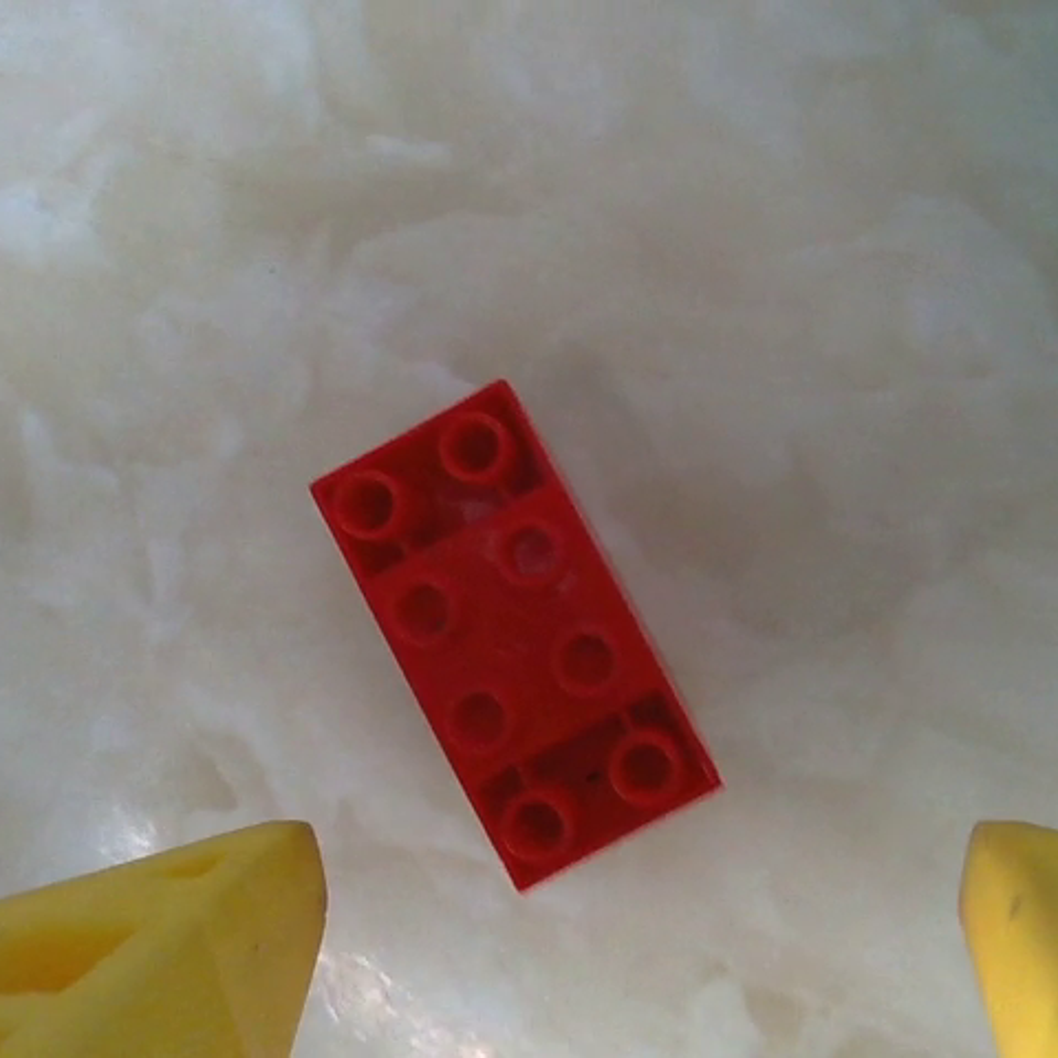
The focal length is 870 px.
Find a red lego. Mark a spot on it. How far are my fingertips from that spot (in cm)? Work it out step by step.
Where the fingertips would meet: pixel (645, 866), depth ≈ 9.3 cm
Red lego: pixel (512, 627), depth ≈ 11.8 cm
Forward = object depth − fingertip depth = 11.8 − 9.3 = 2.5 cm
Right of the fingertips ≈ -1.8 cm
Down from the fingertips ≈ -2.3 cm
Straight-line distance = √(forward² + right² + down²) = √(2.5² + (-1.8)² + (-2.3)²) = 3.8 cm
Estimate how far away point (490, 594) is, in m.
0.118
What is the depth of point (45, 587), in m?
0.141
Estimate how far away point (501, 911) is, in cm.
13.5
